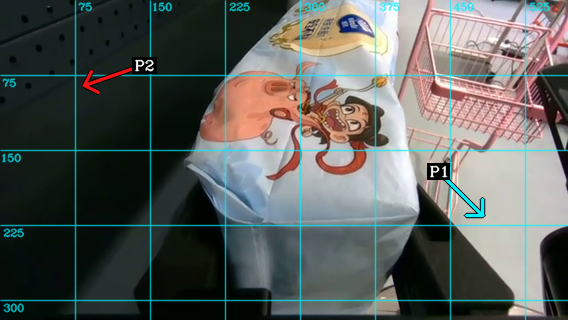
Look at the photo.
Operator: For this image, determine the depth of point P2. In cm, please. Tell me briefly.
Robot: It's about 29.1 centimetres away.
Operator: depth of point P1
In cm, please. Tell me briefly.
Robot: 140.2 centimetres or so.
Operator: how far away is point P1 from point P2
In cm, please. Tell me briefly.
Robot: That's roughly 164.1 centimetres.
